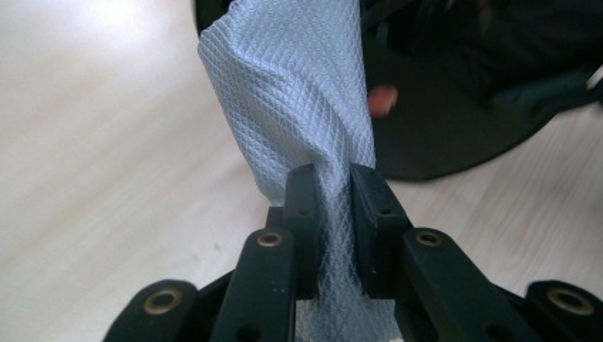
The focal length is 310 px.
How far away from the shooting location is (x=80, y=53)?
0.855ft

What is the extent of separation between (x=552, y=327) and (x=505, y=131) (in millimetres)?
159

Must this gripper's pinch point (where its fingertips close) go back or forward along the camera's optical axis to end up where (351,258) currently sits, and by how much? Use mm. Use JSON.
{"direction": "back", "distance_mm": 24}

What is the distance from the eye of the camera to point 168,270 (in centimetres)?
20.1

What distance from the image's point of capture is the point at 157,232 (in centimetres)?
20.9

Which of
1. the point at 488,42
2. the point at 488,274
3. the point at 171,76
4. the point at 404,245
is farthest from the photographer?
the point at 171,76

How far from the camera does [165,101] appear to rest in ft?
0.82

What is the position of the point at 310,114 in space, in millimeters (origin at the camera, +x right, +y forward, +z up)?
(3, 96, 18)

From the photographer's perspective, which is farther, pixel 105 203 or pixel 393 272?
pixel 105 203

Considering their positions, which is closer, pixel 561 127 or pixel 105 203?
pixel 105 203

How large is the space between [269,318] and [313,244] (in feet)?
0.09

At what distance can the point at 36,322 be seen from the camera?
0.18 metres

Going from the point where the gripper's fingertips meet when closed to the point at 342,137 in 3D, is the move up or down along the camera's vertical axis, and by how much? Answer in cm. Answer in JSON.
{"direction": "up", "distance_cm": 1.8}

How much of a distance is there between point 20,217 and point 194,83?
153 millimetres

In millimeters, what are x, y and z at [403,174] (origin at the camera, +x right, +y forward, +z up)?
(77, 234, -2)

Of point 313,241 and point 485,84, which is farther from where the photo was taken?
point 485,84

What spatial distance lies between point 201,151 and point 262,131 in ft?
0.48

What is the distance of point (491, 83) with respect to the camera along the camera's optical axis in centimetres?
15.8

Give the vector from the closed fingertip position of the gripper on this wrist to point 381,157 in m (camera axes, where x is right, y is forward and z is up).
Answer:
(0.048, 0.107, 0.017)

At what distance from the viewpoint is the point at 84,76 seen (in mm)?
252

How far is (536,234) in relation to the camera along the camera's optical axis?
23.4cm

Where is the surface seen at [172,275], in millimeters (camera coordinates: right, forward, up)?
(-84, 200, -68)

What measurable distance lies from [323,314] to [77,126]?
243 mm

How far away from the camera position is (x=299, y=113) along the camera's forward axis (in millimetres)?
94

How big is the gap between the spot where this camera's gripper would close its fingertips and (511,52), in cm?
11.1

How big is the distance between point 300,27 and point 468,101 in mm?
116

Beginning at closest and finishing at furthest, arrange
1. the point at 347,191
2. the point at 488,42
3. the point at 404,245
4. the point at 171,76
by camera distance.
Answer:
1. the point at 404,245
2. the point at 347,191
3. the point at 488,42
4. the point at 171,76
